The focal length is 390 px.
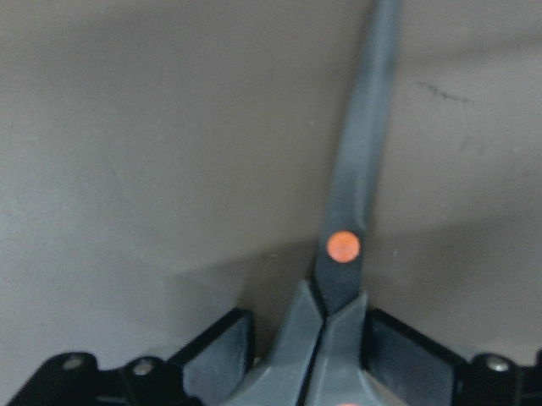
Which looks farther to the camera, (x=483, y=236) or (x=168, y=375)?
(x=483, y=236)

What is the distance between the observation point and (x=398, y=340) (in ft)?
0.362

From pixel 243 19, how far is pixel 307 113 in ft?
0.115

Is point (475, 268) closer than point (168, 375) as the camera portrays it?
No

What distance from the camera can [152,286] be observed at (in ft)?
0.452

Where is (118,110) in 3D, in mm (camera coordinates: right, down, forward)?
(-51, -30, 127)

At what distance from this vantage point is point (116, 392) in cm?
8.8

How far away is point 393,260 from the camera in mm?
135

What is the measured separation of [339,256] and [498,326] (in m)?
0.064

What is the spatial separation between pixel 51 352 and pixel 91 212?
56 mm

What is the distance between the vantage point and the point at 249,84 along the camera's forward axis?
12.5 centimetres

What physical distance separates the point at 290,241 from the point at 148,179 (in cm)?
5.2

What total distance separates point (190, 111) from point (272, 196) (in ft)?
0.126

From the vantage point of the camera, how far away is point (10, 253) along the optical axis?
13.7 cm

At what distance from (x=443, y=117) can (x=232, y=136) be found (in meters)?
0.068

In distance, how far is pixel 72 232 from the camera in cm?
13.5

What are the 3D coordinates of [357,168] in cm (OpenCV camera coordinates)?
(2.7, -1.1, 12.9)

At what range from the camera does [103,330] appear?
0.141 metres

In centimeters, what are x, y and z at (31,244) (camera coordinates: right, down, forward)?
(-8.5, 1.5, 13.6)

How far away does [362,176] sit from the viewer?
129mm

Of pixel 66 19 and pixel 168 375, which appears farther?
pixel 66 19
